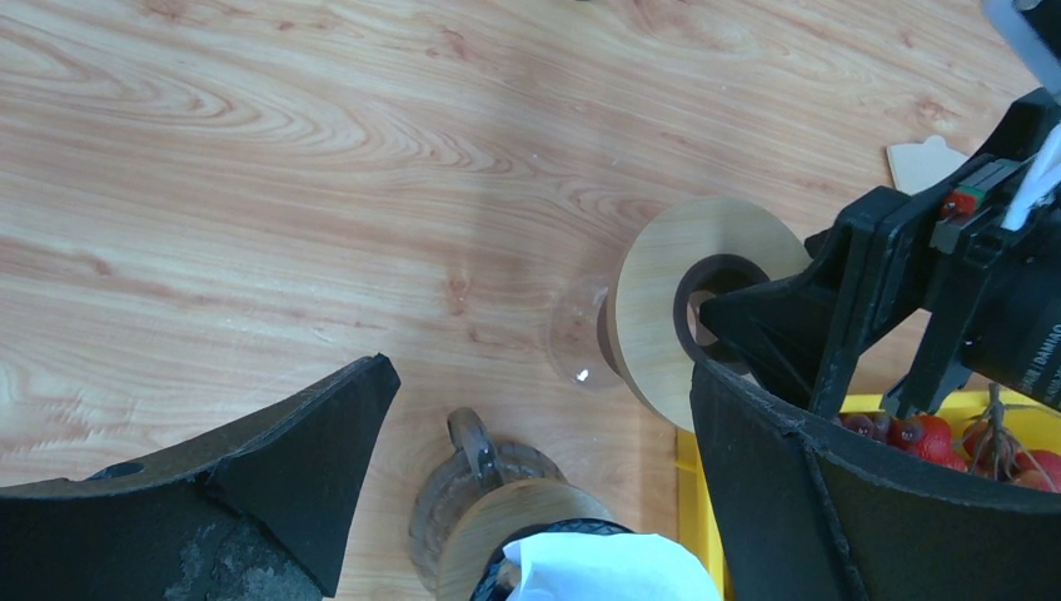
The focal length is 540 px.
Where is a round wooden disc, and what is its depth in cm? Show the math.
Pixel: (524, 503)
Opposite edges: (439, 567), (580, 489)
Span in the image = √((580 - 439)² + (567 - 489)²) = 161 px
True span ≈ 7.7 cm
Depth = focal length · true span / span in the image = 540 · 7.7 / 161 = 25.8 cm
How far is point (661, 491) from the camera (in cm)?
40.4
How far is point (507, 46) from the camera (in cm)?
40.1
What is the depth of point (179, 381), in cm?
32.1
